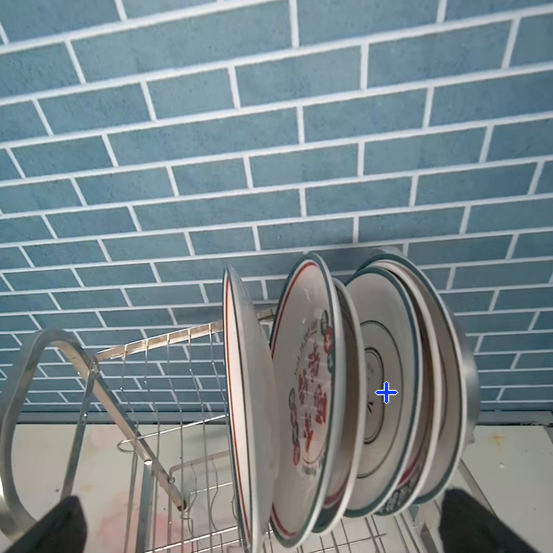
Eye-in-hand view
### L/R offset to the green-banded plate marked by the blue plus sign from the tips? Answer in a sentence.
The left/right displacement of the green-banded plate marked by the blue plus sign relative to the tool tip is 97 mm right.

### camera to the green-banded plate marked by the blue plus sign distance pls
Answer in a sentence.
The depth of the green-banded plate marked by the blue plus sign is 270 mm.

